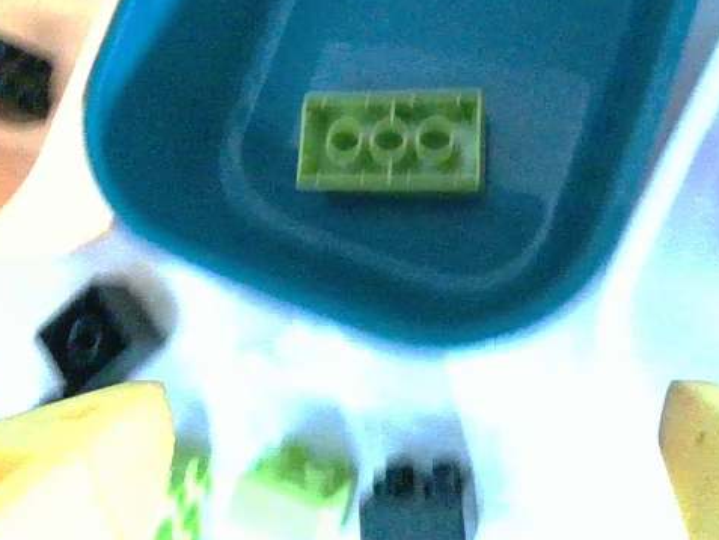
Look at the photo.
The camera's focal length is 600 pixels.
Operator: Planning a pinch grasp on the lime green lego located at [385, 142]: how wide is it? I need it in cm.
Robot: 3.5
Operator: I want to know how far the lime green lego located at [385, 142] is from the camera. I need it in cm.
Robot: 20.8
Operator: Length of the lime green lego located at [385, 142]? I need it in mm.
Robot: 64
